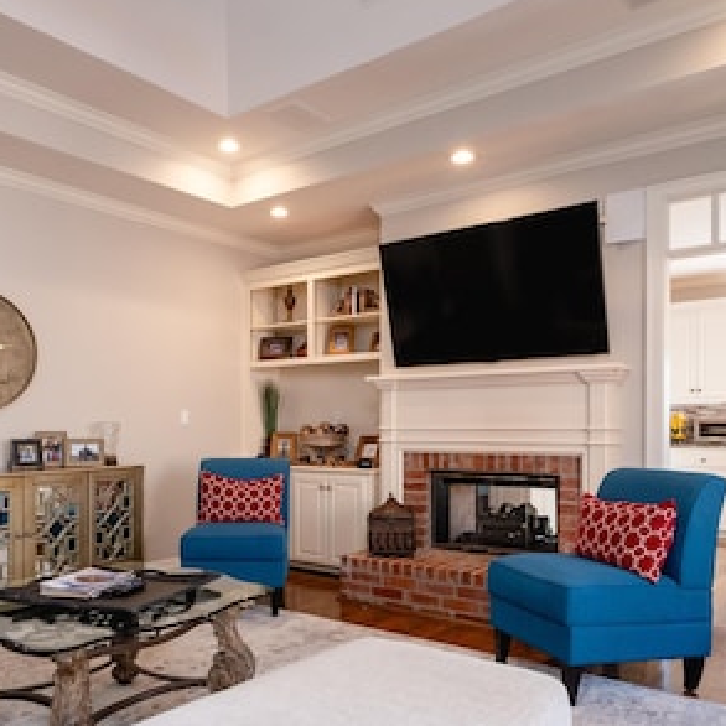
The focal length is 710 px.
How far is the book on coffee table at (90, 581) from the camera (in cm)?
266.0
